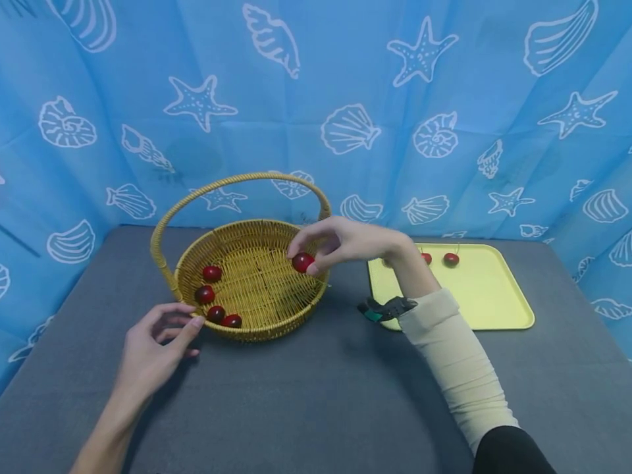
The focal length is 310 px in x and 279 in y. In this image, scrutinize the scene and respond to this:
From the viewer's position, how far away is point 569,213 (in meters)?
0.724

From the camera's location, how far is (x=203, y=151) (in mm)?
555

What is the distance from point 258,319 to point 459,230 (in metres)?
0.487

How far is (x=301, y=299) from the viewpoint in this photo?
0.585 m

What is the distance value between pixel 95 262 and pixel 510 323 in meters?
0.803

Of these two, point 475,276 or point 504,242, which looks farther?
point 504,242

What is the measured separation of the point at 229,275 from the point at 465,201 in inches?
19.94

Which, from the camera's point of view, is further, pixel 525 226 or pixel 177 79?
pixel 525 226

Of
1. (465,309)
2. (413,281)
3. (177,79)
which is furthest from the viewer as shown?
(465,309)

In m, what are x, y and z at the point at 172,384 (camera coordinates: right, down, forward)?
(-0.215, 0.247, 0.493)

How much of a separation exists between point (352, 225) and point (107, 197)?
1.758ft

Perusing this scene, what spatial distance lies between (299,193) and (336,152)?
12.4 centimetres

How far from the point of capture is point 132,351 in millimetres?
411

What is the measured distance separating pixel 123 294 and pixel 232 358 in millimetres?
255

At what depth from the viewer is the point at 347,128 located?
1.670 ft

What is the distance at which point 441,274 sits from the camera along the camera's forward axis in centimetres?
64.7

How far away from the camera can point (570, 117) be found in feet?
1.549

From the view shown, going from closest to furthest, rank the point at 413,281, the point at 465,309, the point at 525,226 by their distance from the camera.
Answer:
the point at 413,281, the point at 465,309, the point at 525,226

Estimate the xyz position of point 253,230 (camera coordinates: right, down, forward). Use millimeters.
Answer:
(-126, -14, 645)

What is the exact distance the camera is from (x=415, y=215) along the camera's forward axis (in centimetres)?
64.8

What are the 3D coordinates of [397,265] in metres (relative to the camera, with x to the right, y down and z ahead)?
(0.110, 0.043, 0.414)

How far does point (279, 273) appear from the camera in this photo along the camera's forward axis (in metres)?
0.630

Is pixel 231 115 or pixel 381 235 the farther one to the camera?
pixel 231 115
